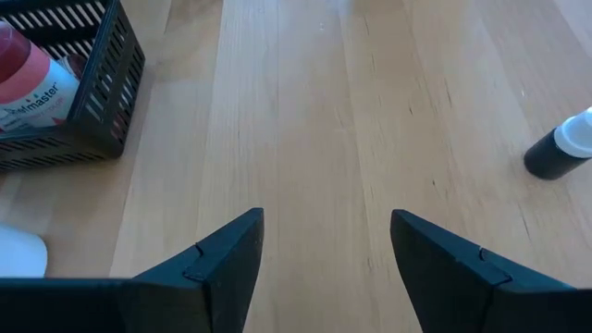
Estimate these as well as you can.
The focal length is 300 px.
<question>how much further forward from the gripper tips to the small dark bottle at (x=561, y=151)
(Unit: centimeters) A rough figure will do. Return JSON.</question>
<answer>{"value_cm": 3}</answer>
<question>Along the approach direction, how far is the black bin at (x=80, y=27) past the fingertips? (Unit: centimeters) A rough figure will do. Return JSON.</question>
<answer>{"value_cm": 13}</answer>
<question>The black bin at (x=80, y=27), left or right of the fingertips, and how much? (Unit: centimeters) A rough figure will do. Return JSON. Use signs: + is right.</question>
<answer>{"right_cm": -16}</answer>
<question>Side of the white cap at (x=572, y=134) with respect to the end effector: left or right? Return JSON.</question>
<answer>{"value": "right"}</answer>
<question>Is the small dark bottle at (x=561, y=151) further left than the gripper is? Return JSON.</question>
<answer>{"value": false}</answer>
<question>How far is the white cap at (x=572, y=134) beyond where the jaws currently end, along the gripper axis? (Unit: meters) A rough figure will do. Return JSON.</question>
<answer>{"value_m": 0.03}</answer>
